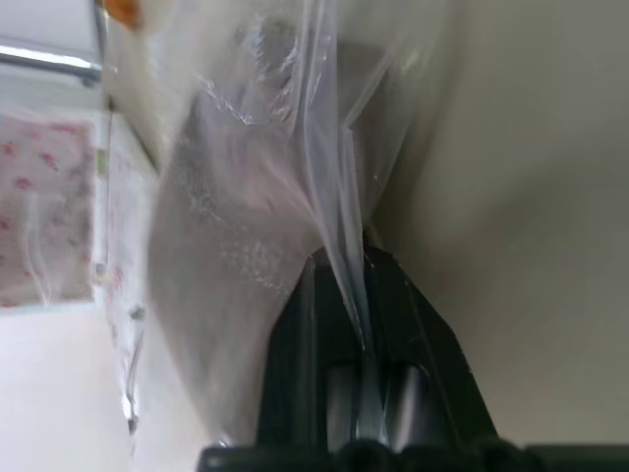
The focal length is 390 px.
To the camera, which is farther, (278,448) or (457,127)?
(457,127)

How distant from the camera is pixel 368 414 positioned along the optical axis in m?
0.068

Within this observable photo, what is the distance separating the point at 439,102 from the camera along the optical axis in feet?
0.319

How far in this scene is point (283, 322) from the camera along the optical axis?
0.069 m

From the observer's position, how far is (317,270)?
2.93 inches

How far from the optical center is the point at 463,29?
0.307 feet

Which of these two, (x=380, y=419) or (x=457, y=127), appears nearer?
(x=380, y=419)

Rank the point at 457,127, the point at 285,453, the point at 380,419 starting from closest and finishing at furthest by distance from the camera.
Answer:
the point at 285,453
the point at 380,419
the point at 457,127

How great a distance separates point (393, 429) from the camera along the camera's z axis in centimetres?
6.7

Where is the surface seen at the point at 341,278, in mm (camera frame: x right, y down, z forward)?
(5, 8, 73)

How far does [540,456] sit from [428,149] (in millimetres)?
73

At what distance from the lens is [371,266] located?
0.075 metres

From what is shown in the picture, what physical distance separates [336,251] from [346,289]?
1.0 cm

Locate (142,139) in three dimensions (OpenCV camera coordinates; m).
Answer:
(-0.151, -0.085, 0.338)

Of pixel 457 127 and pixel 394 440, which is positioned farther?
pixel 457 127

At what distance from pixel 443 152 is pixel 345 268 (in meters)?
0.045

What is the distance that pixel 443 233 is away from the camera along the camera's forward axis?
0.324ft

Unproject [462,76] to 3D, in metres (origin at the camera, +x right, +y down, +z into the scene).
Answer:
(0.037, -0.039, 0.094)

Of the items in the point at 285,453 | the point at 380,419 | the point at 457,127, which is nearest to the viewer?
the point at 285,453

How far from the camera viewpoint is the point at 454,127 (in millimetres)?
96

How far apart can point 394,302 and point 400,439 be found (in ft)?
0.078
